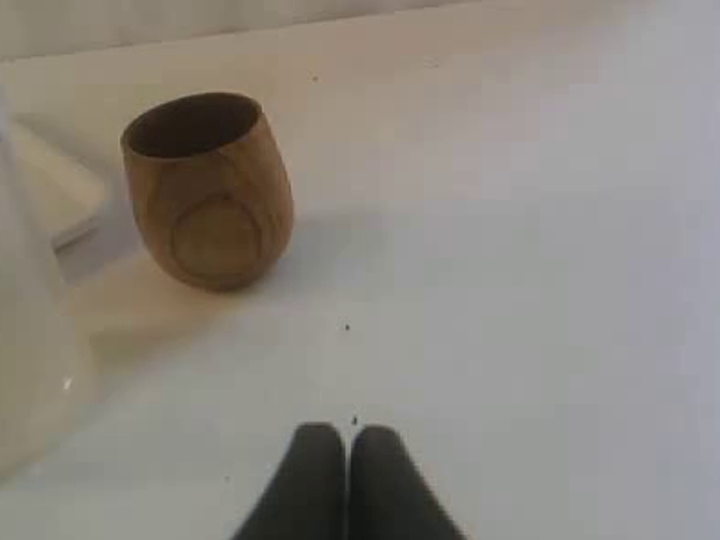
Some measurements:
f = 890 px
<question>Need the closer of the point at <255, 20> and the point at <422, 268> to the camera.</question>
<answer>The point at <422, 268> is nearer.</answer>
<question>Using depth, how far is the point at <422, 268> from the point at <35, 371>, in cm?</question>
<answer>~19.4 centimeters</answer>
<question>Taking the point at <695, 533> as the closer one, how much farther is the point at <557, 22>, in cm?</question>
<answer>40.0 centimeters behind.</answer>
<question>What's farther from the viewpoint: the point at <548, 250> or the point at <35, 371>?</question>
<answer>The point at <548, 250>, by depth.</answer>
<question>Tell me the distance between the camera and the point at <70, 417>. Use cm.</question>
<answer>It's 40.4 centimeters away.</answer>
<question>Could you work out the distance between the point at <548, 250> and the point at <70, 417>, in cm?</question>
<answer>Straight line: 24.5 centimeters.</answer>
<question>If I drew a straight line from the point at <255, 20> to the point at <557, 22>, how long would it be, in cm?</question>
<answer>Straight line: 25.9 centimeters.</answer>
